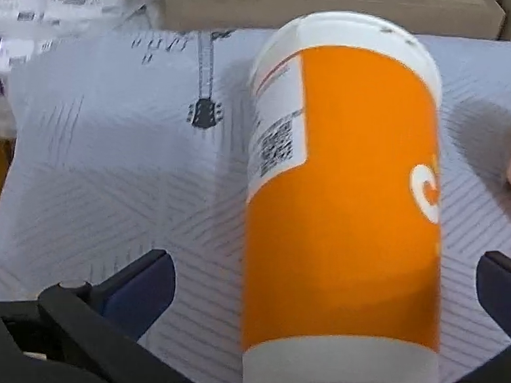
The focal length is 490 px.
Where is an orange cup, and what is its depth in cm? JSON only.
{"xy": [345, 189], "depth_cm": 14.5}
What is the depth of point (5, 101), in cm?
66.1
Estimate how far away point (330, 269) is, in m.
0.13
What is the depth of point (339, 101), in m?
0.17
